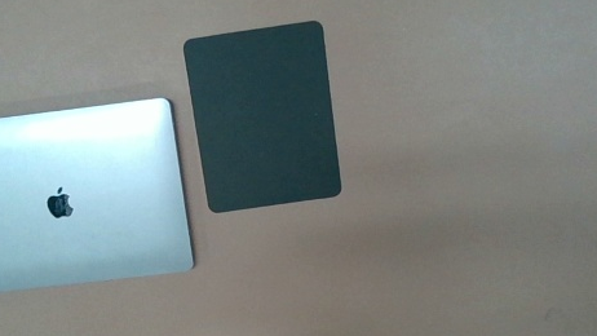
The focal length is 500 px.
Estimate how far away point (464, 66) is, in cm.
59.2
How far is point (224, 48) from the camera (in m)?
0.585
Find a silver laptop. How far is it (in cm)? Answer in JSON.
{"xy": [52, 199], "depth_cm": 60.8}
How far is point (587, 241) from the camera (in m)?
0.630
